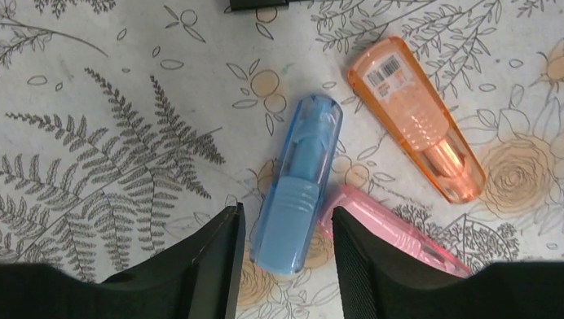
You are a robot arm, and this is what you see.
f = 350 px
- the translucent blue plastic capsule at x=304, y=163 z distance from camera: 15.0 centimetres
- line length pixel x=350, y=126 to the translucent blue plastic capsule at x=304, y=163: 3.0 centimetres
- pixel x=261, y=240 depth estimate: 15.5 centimetres
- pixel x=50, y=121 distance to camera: 16.1 centimetres
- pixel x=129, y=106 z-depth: 15.9 centimetres
